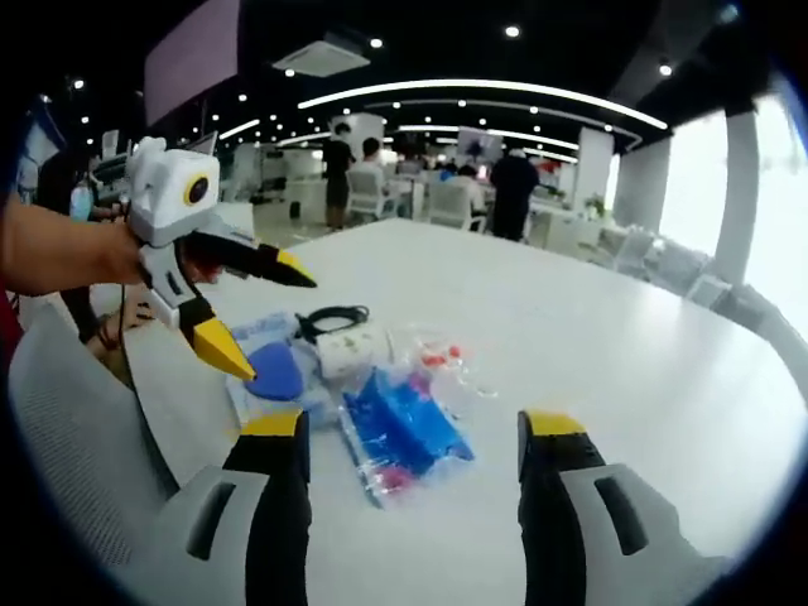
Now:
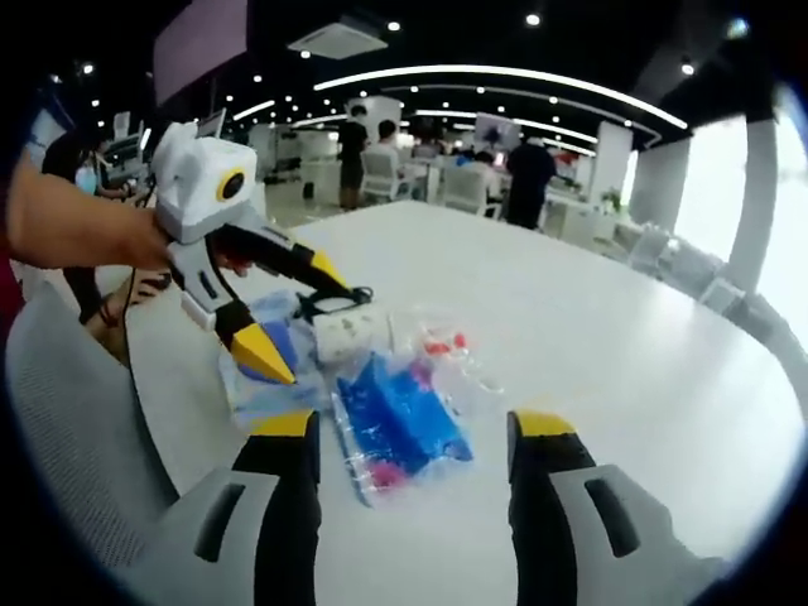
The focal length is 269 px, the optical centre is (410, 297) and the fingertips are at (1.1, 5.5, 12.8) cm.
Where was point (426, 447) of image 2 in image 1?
[431, 449]
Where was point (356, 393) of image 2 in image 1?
[361, 405]
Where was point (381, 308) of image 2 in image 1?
[379, 326]
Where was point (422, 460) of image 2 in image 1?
[427, 461]
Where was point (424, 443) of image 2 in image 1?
[429, 446]
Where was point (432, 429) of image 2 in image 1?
[433, 435]
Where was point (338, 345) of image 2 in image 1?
[341, 362]
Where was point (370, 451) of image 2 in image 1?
[378, 457]
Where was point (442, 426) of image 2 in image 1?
[442, 431]
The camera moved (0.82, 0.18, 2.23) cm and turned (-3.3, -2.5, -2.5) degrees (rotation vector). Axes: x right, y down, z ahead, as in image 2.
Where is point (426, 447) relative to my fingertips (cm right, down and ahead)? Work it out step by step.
In image 1: (431, 449)
Lens distortion: too large to triangulate
Depth by eye ~ 17.3 cm
Right of the camera ~ 1.2 cm
Down from the camera ~ 10.9 cm
From the fingertips = (right, down, depth) - fingertips = (1.2, 10.9, 17.3) - (1.1, 5.5, 12.8) = (0.1, 5.4, 4.5) cm
Between the fingers? no
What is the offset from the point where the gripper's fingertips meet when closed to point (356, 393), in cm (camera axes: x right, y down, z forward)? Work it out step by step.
In image 1: (361, 405)
Lens distortion: too large to triangulate
Depth by eye ~ 25.2 cm
Right of the camera ~ -5.3 cm
Down from the camera ~ 9.5 cm
From the fingertips = (right, down, depth) - fingertips = (-5.3, 9.5, 25.2) - (1.1, 5.5, 12.8) = (-6.4, 4.0, 12.4) cm
Between the fingers? no
